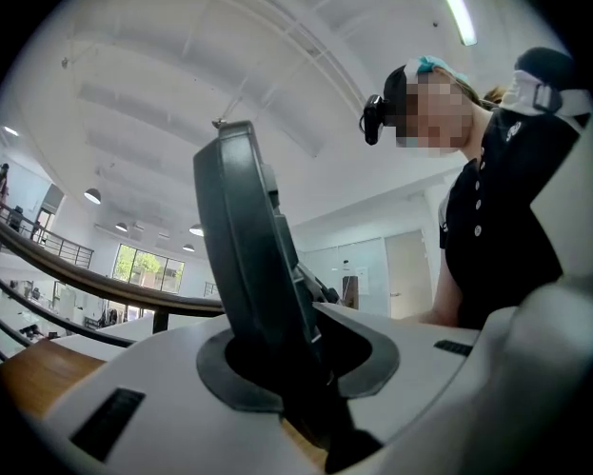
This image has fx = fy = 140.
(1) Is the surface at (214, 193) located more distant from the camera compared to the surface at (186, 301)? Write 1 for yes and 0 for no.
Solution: 0
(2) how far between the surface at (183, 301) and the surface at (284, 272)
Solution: It's about 25.8 inches.
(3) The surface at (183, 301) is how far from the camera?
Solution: The depth is 18.4 inches.
